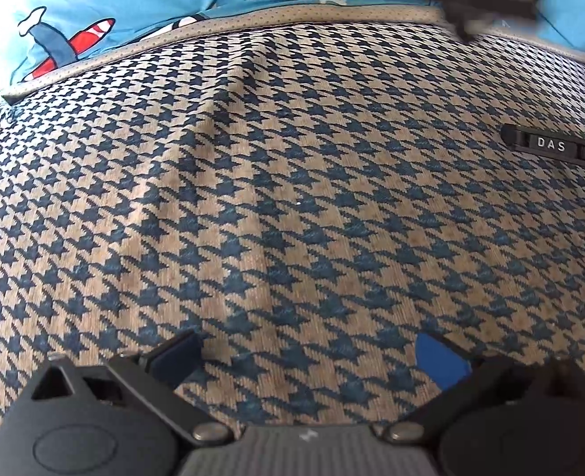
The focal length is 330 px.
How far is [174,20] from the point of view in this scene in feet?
1.249

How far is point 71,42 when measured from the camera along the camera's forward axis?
0.366m

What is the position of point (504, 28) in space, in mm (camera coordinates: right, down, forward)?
(348, -361, 391)

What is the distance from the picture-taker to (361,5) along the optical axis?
381 millimetres

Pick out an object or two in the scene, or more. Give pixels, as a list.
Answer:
- houndstooth bed cover (301, 198)

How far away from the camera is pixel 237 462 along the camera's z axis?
49 millimetres

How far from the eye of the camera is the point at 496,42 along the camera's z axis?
1.281 feet

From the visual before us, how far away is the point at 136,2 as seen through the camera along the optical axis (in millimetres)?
350

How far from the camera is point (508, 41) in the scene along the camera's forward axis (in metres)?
0.399

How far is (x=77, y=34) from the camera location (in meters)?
0.360

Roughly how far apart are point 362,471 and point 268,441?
0.064ft

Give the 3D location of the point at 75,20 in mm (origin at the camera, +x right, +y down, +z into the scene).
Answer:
(-334, -336, 343)
